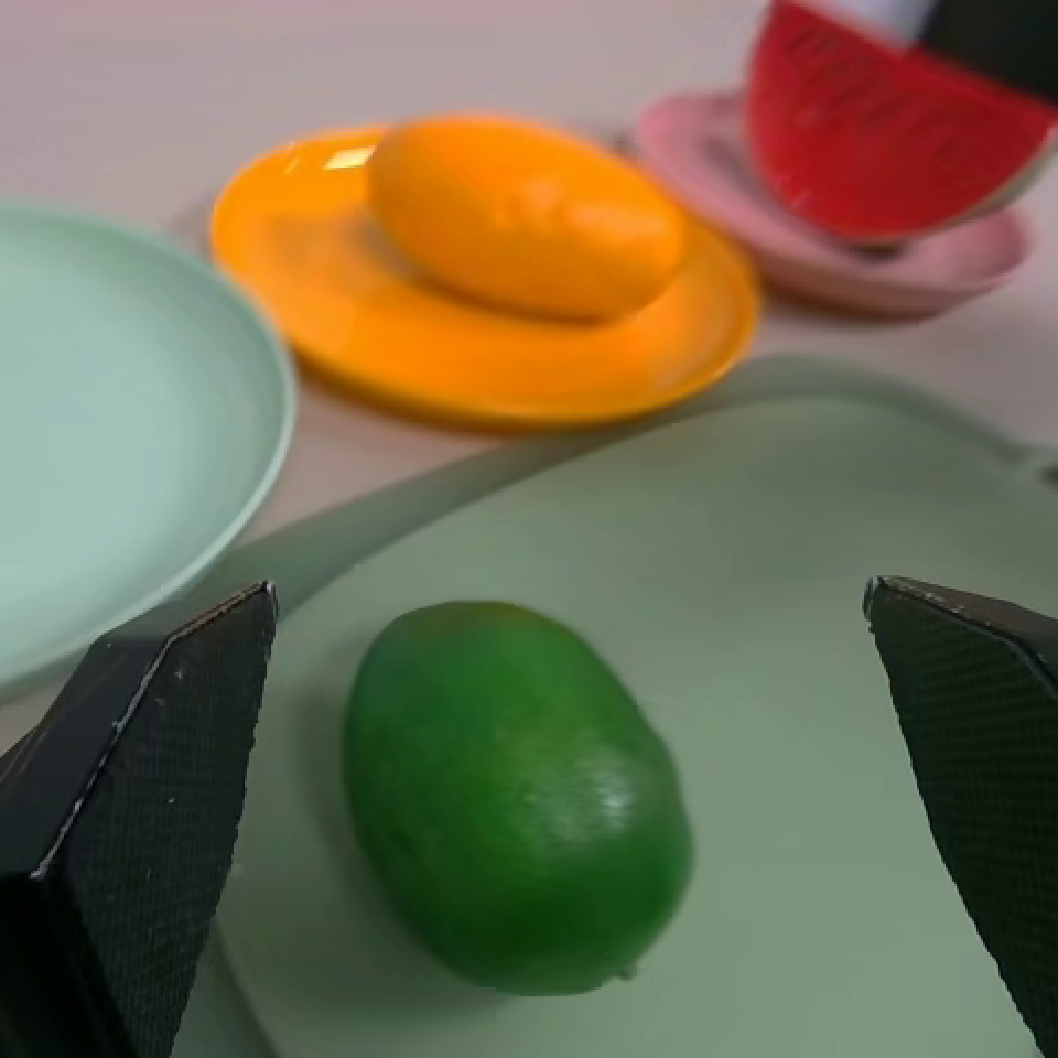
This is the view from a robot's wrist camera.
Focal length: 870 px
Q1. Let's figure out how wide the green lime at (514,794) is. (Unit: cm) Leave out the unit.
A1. 5.4

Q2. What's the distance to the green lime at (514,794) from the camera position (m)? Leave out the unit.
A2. 0.140

